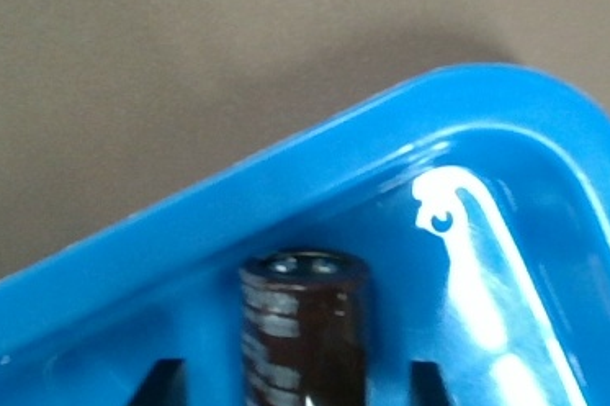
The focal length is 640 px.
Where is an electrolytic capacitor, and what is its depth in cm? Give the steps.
Position in the image: (303, 395)
Edge pixels: (244, 396), (365, 396)
Apparent size = 365 − 244 = 121 px
Actual size ≈ 2.6 cm
Distance = focal length × actual size ÷ apparent size = 640 × 2.6 ÷ 121 = 13.8 cm
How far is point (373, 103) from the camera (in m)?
0.12
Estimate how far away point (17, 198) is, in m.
0.16
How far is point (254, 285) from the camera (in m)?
0.13
